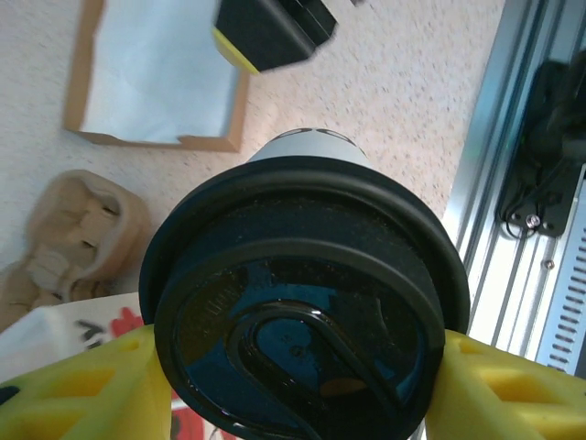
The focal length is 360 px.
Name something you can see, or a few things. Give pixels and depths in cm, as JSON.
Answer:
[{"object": "coffee", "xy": [307, 313], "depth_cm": 8.1}]

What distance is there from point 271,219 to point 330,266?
0.053 feet

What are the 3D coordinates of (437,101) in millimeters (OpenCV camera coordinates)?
(174, -142, 427)

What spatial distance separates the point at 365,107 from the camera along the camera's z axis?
436 millimetres

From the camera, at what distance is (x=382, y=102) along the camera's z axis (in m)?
0.435

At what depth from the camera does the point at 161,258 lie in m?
0.090

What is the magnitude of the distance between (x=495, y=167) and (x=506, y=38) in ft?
0.529

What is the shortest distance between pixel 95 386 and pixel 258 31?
0.582ft

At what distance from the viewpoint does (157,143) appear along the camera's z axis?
43.3cm

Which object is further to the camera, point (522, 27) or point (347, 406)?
point (522, 27)

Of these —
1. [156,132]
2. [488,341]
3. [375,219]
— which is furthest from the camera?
[156,132]

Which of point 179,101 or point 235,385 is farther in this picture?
point 179,101

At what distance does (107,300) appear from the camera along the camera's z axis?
221 mm

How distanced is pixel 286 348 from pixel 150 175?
0.422 meters

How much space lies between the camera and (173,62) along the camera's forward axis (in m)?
0.441

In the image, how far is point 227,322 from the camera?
85 mm

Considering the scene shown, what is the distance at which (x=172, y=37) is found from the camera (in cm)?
44.5

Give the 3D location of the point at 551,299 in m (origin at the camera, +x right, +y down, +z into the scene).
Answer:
(0.283, 0.087, 0.385)
